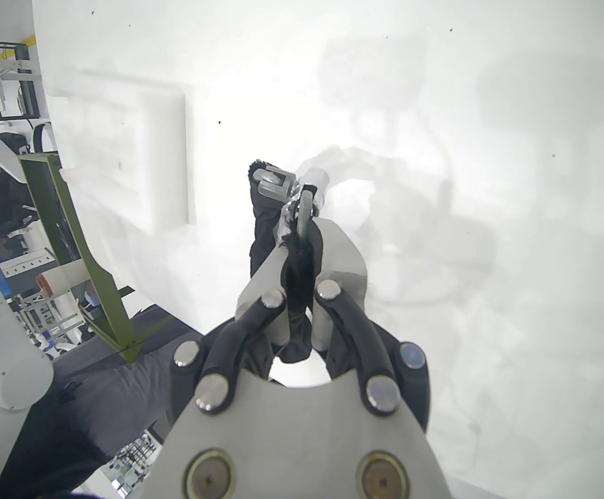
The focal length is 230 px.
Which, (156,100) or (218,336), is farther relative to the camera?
(156,100)

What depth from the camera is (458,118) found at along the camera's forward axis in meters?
0.136

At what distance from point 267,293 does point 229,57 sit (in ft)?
0.696

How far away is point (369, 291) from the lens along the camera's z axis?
0.212 m

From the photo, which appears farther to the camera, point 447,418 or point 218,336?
point 447,418

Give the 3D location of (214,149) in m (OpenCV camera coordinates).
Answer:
(-0.091, -0.095, 0.234)

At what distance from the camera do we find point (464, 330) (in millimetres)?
182

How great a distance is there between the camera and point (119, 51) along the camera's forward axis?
0.245 metres

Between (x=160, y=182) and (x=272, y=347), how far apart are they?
23.8cm

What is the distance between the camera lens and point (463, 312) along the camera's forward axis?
0.581ft

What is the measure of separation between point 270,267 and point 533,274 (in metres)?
0.177

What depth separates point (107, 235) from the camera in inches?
17.43

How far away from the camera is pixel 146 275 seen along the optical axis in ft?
1.401

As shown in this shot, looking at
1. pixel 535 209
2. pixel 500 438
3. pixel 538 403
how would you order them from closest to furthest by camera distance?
1. pixel 535 209
2. pixel 538 403
3. pixel 500 438

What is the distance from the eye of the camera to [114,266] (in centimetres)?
48.6

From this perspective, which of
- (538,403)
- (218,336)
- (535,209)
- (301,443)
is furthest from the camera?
(538,403)

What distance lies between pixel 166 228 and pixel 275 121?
0.624ft

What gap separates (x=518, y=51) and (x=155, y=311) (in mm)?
1103

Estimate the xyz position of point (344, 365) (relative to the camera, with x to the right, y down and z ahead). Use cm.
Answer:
(1.4, 4.2, 7.5)

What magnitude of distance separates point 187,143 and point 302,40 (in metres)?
0.162

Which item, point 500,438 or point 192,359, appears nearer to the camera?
point 192,359

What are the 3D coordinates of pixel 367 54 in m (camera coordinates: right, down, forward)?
(0.044, -0.124, 0.145)

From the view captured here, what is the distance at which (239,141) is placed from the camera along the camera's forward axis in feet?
0.712
